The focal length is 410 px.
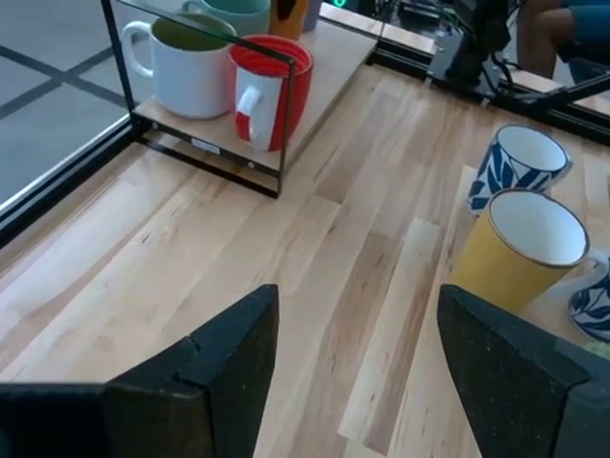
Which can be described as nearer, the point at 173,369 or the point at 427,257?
the point at 173,369

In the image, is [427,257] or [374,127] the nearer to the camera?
[427,257]

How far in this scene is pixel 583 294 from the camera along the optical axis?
0.419 m

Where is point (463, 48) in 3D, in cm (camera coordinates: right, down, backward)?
(27.1, -30.8, -68.9)

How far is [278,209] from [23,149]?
1.639 meters

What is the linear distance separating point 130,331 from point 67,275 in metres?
0.089

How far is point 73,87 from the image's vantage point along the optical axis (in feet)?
6.544

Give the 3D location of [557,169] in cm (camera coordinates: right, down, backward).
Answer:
(28.1, -6.6, -44.1)

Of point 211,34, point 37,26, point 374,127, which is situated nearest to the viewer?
point 211,34

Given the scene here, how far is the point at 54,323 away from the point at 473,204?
47.7 cm

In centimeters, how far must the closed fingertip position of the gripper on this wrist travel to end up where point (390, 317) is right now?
32.3

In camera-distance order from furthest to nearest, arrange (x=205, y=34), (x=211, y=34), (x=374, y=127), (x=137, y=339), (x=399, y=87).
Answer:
(x=399, y=87), (x=374, y=127), (x=205, y=34), (x=211, y=34), (x=137, y=339)

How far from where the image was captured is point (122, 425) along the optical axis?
3.7 cm

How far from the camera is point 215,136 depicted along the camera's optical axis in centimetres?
49.2

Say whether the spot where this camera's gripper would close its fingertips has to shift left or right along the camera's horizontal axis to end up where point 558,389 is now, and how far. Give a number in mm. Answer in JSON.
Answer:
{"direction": "right", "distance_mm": 22}

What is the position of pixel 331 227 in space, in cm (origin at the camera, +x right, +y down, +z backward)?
(3.1, -0.2, -48.5)

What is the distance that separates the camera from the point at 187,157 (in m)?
0.527

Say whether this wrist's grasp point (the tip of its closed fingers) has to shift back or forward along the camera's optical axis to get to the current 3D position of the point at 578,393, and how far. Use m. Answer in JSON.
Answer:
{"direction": "back", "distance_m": 0.053}

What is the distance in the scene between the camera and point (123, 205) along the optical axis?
18.41 inches

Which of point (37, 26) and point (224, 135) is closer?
point (224, 135)

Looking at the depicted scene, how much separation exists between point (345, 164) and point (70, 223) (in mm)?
334

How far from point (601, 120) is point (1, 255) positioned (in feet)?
2.946

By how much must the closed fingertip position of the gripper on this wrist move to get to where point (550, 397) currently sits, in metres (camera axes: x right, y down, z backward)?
(0.022, 0.006, 0.048)

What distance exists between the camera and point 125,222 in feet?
1.481

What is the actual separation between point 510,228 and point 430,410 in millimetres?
186

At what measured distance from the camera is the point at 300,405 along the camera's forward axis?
1.146 ft

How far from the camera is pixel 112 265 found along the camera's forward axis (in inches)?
16.36
